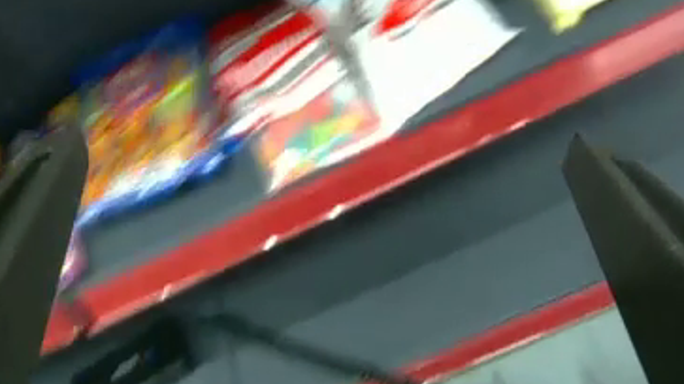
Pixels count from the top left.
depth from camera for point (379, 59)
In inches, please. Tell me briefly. The estimated depth of point (379, 59) from the camera is 23.2in.
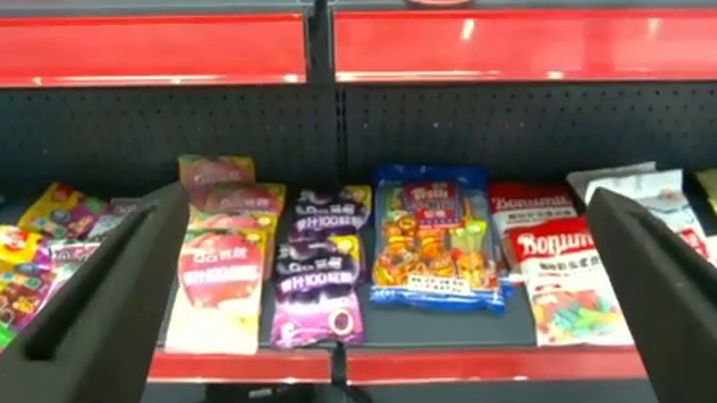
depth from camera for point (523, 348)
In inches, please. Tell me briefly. The estimated depth of point (523, 348) from the camera is 23.8in.
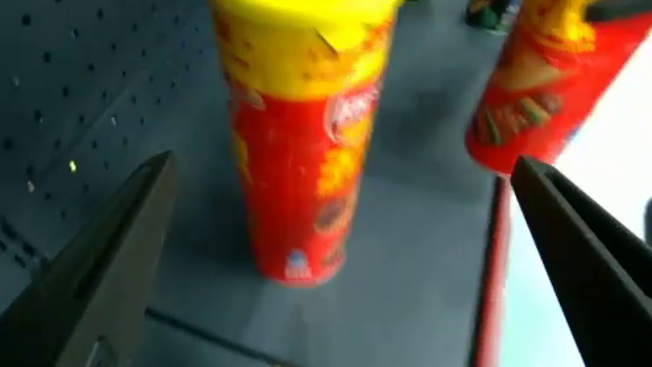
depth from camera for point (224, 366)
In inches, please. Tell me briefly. The estimated depth of point (224, 366) from the camera is 10.4in.
